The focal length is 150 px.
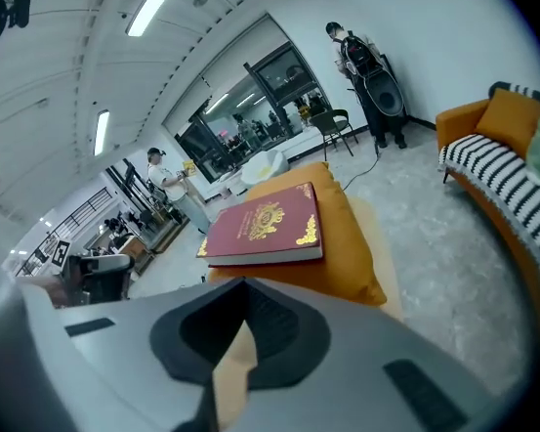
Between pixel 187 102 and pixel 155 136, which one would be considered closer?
pixel 187 102

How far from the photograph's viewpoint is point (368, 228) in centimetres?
47.6

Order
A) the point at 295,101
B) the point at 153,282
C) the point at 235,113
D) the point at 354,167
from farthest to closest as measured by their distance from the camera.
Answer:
the point at 235,113 → the point at 295,101 → the point at 153,282 → the point at 354,167

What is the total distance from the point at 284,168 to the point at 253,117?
1484 millimetres

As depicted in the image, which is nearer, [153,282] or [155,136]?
[153,282]

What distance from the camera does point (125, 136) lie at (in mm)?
2328

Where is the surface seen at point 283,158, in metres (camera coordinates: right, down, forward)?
(0.240, -0.943, 2.355)

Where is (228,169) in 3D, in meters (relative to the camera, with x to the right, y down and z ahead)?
(-1.037, -1.194, 3.566)

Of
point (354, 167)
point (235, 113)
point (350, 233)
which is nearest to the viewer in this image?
point (350, 233)

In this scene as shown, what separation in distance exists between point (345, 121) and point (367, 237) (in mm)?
1925

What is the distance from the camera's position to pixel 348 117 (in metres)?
1.619

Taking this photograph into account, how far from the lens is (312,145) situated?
244.4 cm

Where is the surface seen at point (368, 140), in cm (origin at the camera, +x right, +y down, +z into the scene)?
(146.5, -106.9, 183.8)

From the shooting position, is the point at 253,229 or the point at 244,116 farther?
the point at 244,116

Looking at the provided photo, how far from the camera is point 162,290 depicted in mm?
1674

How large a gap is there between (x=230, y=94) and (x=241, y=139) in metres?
1.025

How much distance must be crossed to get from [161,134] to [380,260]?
15.030 feet

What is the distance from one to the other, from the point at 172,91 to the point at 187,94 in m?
0.356

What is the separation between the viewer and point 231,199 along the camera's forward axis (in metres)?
3.038

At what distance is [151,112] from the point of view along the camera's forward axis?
246.5 centimetres

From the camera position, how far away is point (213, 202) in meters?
3.623

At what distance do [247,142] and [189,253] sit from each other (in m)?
2.683

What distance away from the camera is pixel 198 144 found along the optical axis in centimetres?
330.1
